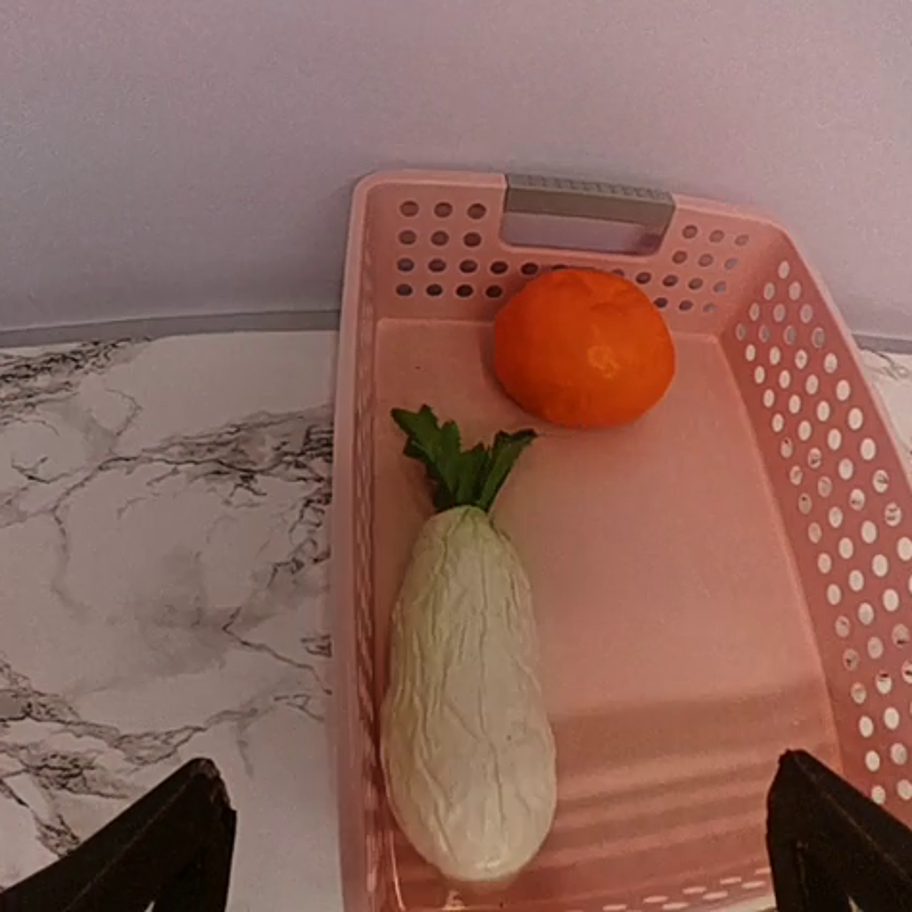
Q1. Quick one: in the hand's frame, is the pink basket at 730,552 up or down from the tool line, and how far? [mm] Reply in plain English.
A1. The up/down offset of the pink basket at 730,552 from the tool axis, in gripper coordinates, is 65 millimetres down.

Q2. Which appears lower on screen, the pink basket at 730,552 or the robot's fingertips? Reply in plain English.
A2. The robot's fingertips are lower in the image.

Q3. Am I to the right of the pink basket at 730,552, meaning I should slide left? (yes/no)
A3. no

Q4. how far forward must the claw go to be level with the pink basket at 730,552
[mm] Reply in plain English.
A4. In the gripper's forward direction, the gap from the tips to the pink basket at 730,552 measures 174 millimetres.

